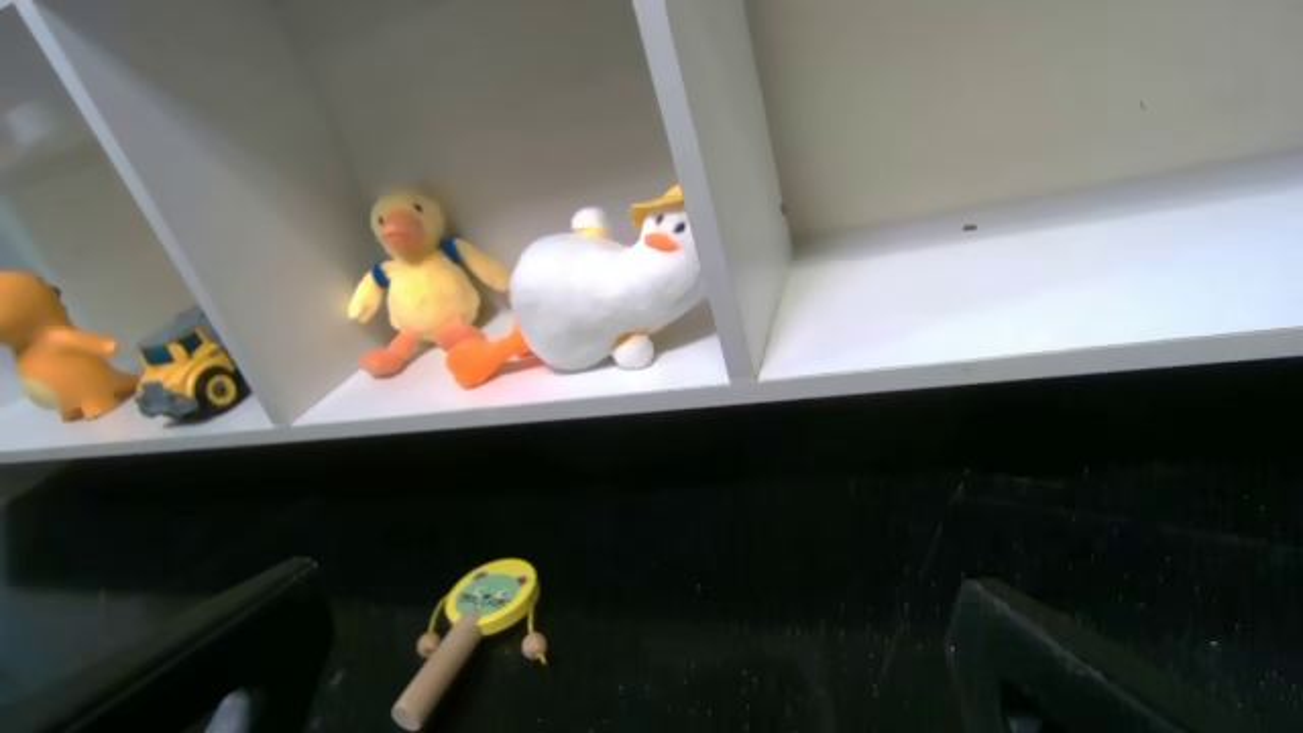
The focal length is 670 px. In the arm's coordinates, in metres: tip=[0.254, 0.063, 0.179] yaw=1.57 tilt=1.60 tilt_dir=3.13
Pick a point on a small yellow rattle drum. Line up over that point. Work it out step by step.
Small yellow rattle drum: at (479, 613)
Going straight down, the gripper lands: below the image
Error right in the image ≈ -0.137 m
Error up in the image ≈ 0.169 m
Image right, in the arm's axes = (cos(yaw), sin(yaw)) = (cos(1.57), sin(1.57)) = (0.001, 1.000)
Image up, in the arm's axes = (-sin(yaw), cos(yaw)) = (-1.000, 0.001)
Move = error right · image right + error up · image up = -0.137 · (0.001, 1.000) + 0.169 · (-1.000, 0.001) = (-0.169, -0.137) m
New position = tip + move = (0.254, 0.063) + (-0.169, -0.137) = (0.085, -0.074) m
Distance to move = √((-0.169)² + (-0.137)²) = 0.218 m
Lined up already (within 0.02 m)? 0.218 ≥ 0.02, so no
